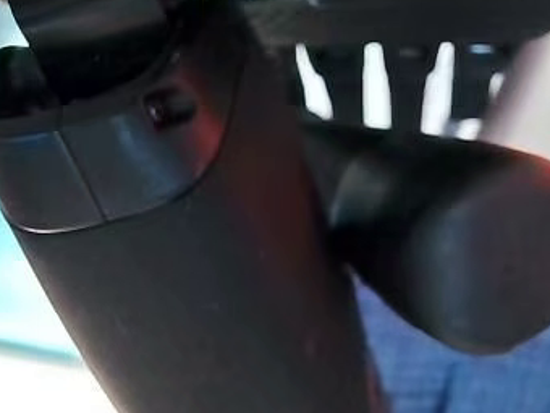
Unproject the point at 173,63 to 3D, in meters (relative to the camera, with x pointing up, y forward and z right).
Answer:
(0.017, 0.060, -0.012)

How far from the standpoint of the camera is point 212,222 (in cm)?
6.4

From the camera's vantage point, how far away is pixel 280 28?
2.98 inches

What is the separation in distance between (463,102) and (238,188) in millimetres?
91

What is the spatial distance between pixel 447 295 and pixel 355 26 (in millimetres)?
42

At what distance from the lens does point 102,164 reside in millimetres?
60

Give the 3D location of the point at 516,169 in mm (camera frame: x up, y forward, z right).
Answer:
(5, 62, 33)

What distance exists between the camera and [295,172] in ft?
0.238

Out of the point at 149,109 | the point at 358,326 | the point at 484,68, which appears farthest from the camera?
the point at 484,68

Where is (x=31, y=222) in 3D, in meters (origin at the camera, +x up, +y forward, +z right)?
(-0.002, 0.065, -0.029)

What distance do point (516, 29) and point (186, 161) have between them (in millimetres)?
52

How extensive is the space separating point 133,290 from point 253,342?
18mm

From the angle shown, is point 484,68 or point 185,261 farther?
point 484,68

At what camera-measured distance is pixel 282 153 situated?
0.071 m

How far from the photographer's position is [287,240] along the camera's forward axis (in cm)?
7.2

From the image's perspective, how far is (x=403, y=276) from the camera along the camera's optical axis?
0.069 meters

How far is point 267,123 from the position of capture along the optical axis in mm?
69

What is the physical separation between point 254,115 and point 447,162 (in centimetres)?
2.7

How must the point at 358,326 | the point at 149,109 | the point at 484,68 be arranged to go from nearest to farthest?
the point at 149,109 → the point at 358,326 → the point at 484,68

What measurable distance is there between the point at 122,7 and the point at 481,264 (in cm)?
5.5

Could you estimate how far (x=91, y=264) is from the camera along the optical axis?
6.6cm

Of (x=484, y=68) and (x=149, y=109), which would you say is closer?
(x=149, y=109)
